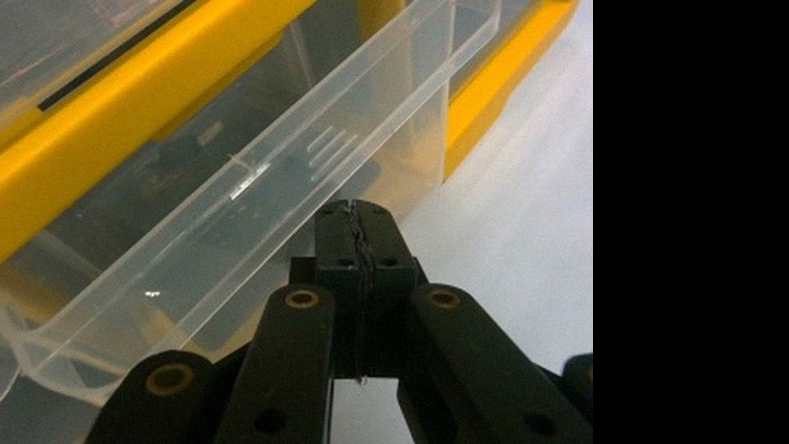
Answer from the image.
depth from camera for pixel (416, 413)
7.0 cm.
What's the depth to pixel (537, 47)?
18.5 cm.
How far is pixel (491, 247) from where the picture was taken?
15.8 cm.
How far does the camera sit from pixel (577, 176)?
16.5 cm.
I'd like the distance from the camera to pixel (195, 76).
7.7 cm.
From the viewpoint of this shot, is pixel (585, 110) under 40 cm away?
Yes.
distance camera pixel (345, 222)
9.6 cm.
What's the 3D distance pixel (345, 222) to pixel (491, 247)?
9.2 cm.
